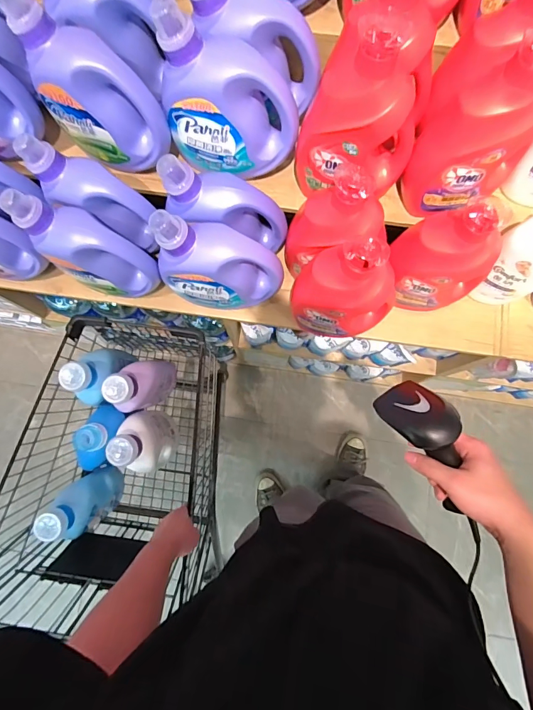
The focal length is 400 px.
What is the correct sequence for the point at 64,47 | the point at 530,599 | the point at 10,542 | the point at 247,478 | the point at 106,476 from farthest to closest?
the point at 247,478, the point at 106,476, the point at 10,542, the point at 64,47, the point at 530,599

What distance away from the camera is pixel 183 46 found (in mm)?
585

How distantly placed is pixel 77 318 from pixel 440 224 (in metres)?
0.80

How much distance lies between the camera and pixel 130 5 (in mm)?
672

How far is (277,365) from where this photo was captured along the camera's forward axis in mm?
1501

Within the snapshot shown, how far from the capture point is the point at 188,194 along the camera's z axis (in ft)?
2.28

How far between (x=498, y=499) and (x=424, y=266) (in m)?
0.43

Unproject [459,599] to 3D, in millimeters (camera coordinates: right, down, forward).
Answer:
(241, 307, 506)

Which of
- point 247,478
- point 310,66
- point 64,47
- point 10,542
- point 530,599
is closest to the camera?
point 530,599

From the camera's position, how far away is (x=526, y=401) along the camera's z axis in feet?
5.14

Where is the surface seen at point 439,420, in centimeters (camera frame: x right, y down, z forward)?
(19.9, 7.5, 46.3)

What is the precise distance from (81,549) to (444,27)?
135.1 cm

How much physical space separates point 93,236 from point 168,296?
243 millimetres

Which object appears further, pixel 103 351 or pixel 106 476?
pixel 106 476

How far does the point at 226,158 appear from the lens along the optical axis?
758mm

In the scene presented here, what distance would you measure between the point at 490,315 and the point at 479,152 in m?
0.41

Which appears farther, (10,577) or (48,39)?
(10,577)

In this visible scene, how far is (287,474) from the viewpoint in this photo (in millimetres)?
1590

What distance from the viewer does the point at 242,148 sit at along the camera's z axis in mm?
720

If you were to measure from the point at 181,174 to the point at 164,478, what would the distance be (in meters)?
0.86

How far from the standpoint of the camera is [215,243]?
0.70m

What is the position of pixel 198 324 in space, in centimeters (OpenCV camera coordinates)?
(-18.2, -8.1, 105.4)

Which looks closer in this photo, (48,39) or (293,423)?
(48,39)
